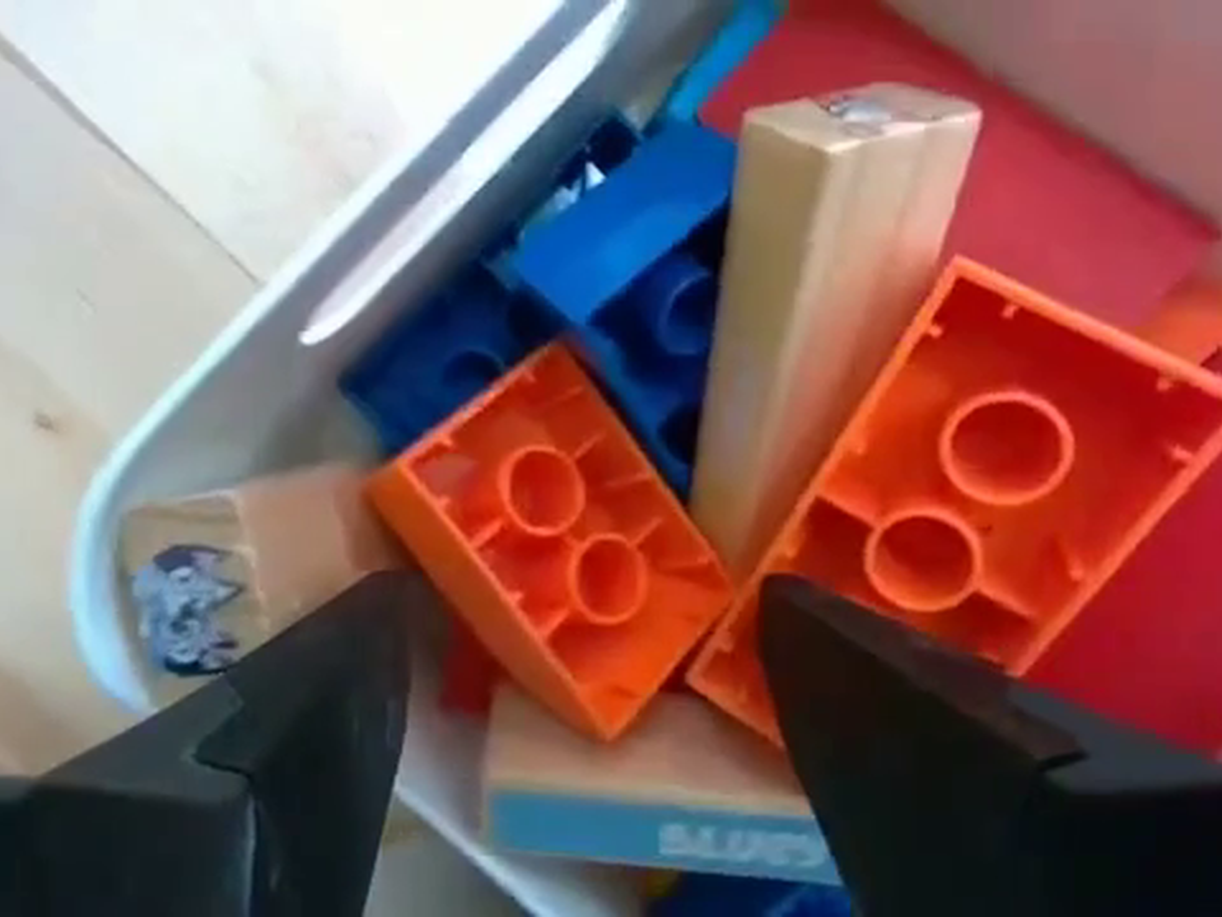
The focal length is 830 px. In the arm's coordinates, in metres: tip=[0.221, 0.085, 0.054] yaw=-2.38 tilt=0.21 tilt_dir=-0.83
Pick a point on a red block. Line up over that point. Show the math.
Red block: at (1067, 220)
Spot straight below the gripper: (594, 591)
Error right in the picture ≈ 0.065 m
Error up in the picture ≈ 0.050 m
Picture right, in the arm's axes = (cos(yaw), sin(yaw)) = (cos(-2.38), sin(-2.38)) = (-0.724, -0.690)
Picture up, in the arm's axes = (-sin(yaw), cos(yaw)) = (0.690, -0.724)
Move = error right × picture right + error up × picture up = 0.065 × (-0.724, -0.690) + 0.050 × (0.690, -0.724) = (-0.013, -0.081) m
Goal = tip + move = (0.221, 0.085) + (-0.013, -0.081) = (0.208, 0.004) m
Distance to move = √((-0.013)² + (-0.081)²) = 0.082 m
Lined up already (within 0.02 m)? 0.082 ≥ 0.02, so no
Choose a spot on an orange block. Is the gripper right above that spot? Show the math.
Orange block: at (530, 508)
Spot straight below the gripper: (594, 591)
Error right in the picture ≈ -0.009 m
Error up in the picture ≈ 0.011 m
Picture right, in the arm's axes = (cos(yaw), sin(yaw)) = (cos(-2.38), sin(-2.38)) = (-0.724, -0.690)
Picture up, in the arm's axes = (-sin(yaw), cos(yaw)) = (0.690, -0.724)
Move = error right × picture right + error up × picture up = -0.009 × (-0.724, -0.690) + 0.011 × (0.690, -0.724) = (0.014, -0.002) m
Goal = tip + move = (0.221, 0.085) + (0.014, -0.002) = (0.235, 0.083) m
Distance to move = √(0.014² + (-0.002)²) = 0.014 m
Lined up (within 0.02 m)? 0.014 < 0.02, so yes
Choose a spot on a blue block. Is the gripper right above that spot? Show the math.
Blue block: at (467, 334)
Spot straight below the gripper: (594, 591)
Error right in the picture ≈ -0.018 m
Error up in the picture ≈ 0.034 m
Picture right, in the arm's axes = (cos(yaw), sin(yaw)) = (cos(-2.38), sin(-2.38)) = (-0.724, -0.690)
Picture up, in the arm's axes = (-sin(yaw), cos(yaw)) = (0.690, -0.724)
Move = error right × picture right + error up × picture up = -0.018 × (-0.724, -0.690) + 0.034 × (0.690, -0.724) = (0.036, -0.012) m
Goal = tip + move = (0.221, 0.085) + (0.036, -0.012) = (0.257, 0.073) m
Distance to move = √(0.036² + (-0.012)²) = 0.038 m
Lined up (within 0.02 m)? 0.038 ≥ 0.02, so no
